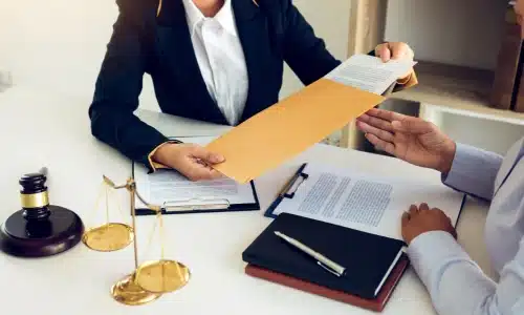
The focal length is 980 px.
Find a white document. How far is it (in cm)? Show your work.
Position in the image: (364, 200)
Endpoints: (284, 197), (460, 204)
Size in the image = √((460 − 284)² + (204 − 197)²) = 176 px
Physical size ≈ 28.3 cm
Depth = focal length × physical size ÷ size in the image = 980 × 28.3 ÷ 176 = 157.6 cm
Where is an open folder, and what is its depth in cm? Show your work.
Position in the image: (306, 116)
Endpoints: (216, 168), (411, 61)
Size in the image = √((411 − 216)² + (168 − 61)²) = 222 px
Physical size ≈ 35.9 cm
Depth = focal length × physical size ÷ size in the image = 980 × 35.9 ÷ 222 = 158.5 cm
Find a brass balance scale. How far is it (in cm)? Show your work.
Position in the image: (123, 237)
Endpoints: (103, 177), (158, 297)
Size in the image = √((158 − 103)² + (297 − 177)²) = 132 px
Physical size ≈ 18.2 cm
Depth = focal length × physical size ÷ size in the image = 980 × 18.2 ÷ 132 = 135.1 cm
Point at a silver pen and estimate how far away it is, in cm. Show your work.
Position in the image: (314, 255)
Endpoints: (275, 231), (344, 273)
Size in the image = √((344 − 275)² + (273 − 231)²) = 81 px
Physical size ≈ 11.1 cm
Depth = focal length × physical size ÷ size in the image = 980 × 11.1 ÷ 81 = 134.3 cm
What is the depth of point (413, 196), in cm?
158.8
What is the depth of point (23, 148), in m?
1.78
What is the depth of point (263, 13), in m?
1.97
